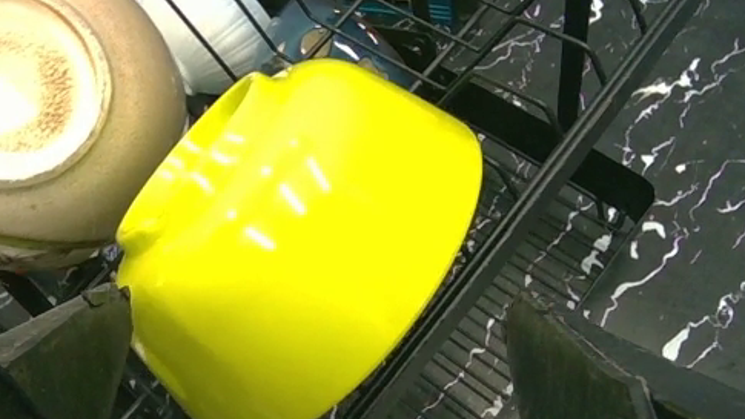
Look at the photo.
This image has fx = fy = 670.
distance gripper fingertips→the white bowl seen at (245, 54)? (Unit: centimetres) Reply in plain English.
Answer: It measures 28.9 cm.
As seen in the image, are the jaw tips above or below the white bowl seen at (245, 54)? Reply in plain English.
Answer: The jaw tips appear below the white bowl seen at (245, 54) in the image.
